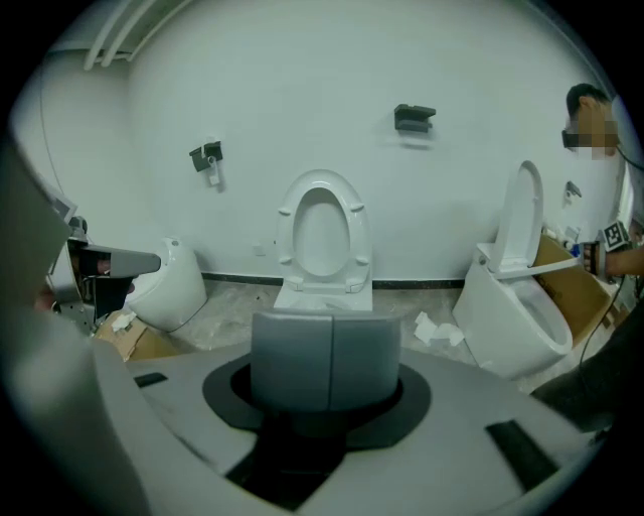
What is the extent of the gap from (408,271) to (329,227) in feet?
2.38

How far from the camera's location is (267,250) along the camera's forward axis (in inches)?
40.98

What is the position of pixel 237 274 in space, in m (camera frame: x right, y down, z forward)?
(-0.728, 0.149, 1.241)

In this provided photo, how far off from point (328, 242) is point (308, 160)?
0.45 meters

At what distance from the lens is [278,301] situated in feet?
1.90

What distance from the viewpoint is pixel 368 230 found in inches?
19.33

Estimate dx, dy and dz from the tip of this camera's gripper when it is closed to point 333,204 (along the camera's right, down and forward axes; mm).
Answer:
(53, -241, 406)

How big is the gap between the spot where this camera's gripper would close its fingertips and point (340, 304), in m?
0.48

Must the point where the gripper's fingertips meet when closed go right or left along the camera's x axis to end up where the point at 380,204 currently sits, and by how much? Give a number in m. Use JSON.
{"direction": "right", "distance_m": 0.326}

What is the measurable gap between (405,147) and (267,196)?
2.517 ft

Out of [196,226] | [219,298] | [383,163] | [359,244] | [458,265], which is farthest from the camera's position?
[219,298]

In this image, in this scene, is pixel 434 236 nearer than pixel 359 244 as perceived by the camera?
No

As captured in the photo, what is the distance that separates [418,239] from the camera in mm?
816

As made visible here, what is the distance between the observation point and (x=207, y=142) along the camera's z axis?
599mm

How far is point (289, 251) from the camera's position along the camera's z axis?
558mm

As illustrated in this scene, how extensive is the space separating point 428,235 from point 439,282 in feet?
1.40

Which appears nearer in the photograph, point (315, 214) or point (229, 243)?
point (315, 214)

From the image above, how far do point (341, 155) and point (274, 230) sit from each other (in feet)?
1.92

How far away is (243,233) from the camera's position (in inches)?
38.95

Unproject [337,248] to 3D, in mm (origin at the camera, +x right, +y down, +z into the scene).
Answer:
(65, -35, 569)

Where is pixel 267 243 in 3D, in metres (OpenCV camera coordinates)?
(-0.366, -0.099, 1.007)

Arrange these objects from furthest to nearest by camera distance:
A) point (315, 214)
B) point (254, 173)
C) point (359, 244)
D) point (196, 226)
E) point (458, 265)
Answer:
point (196, 226)
point (458, 265)
point (254, 173)
point (315, 214)
point (359, 244)

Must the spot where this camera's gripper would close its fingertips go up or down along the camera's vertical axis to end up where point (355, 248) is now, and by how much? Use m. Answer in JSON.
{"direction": "up", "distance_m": 0.085}

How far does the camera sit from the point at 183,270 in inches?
34.05

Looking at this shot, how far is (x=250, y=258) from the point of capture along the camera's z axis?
1112 millimetres

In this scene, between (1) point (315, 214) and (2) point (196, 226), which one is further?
(2) point (196, 226)

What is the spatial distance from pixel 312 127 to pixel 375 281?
1.00 m
